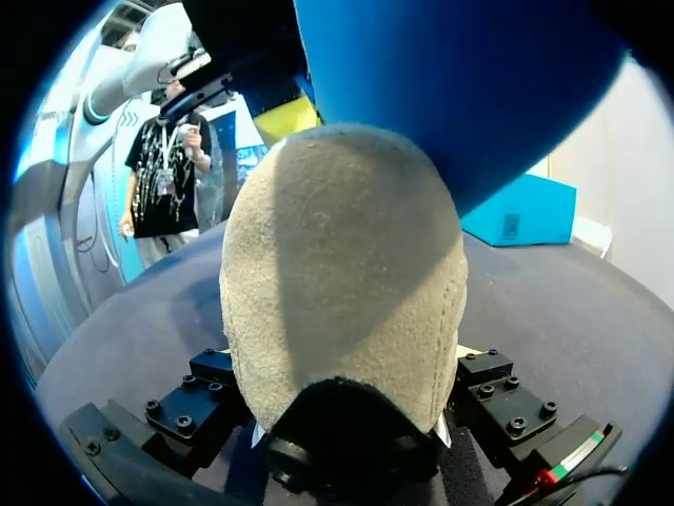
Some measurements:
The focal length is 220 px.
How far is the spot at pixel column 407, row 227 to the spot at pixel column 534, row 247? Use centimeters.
roughly 44.7 centimeters
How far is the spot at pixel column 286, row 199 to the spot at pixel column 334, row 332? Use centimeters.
roughly 3.2 centimeters
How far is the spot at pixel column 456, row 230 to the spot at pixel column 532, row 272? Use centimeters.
roughly 29.0 centimeters
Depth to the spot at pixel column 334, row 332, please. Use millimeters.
roughly 47 millimeters
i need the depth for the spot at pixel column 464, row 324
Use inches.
roughly 6.4 inches
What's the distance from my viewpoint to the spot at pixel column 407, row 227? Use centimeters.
roughly 4.9 centimeters
